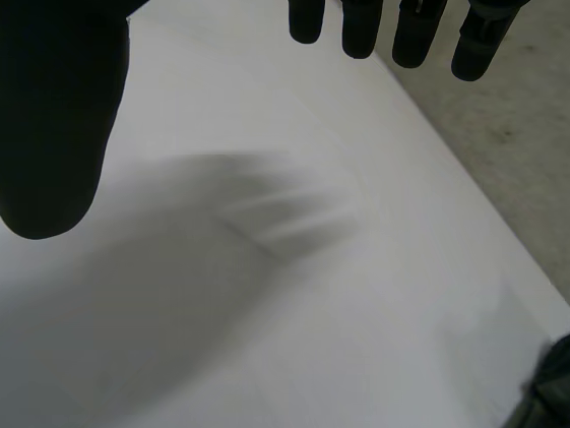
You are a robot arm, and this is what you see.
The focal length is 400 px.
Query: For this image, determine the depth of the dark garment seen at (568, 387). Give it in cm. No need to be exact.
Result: About 28 centimeters
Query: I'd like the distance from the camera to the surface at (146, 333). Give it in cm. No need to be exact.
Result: About 15 centimeters
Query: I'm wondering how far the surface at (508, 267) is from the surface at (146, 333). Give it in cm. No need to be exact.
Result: About 45 centimeters
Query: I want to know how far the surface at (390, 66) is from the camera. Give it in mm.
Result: About 664 millimeters
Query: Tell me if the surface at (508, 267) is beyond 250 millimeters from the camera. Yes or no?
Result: Yes
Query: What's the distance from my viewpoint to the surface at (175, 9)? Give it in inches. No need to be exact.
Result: About 12 inches
